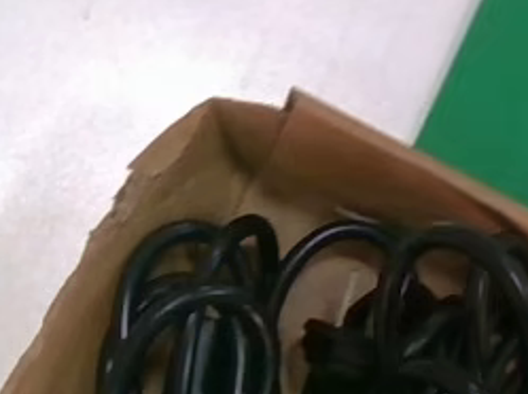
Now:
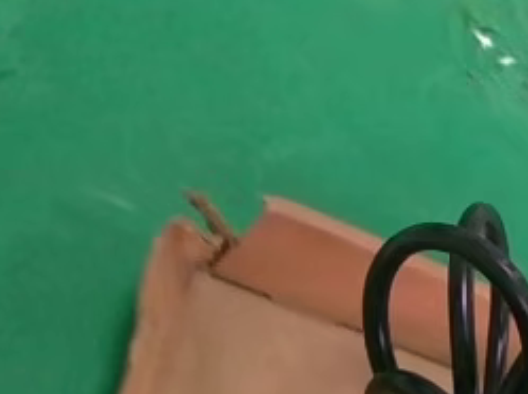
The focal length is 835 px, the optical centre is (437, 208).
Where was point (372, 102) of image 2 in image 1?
out of view
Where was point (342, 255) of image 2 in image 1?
out of view
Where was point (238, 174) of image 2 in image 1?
out of view
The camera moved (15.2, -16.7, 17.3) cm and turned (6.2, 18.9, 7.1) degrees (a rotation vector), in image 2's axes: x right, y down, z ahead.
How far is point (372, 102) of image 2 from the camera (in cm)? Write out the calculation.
Match in image 1: out of view, so can't triangulate
Depth by eye ≈ 40.0 cm
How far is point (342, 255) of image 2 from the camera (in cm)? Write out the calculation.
Match in image 1: out of view, so can't triangulate
Depth by eye ≈ 30.0 cm
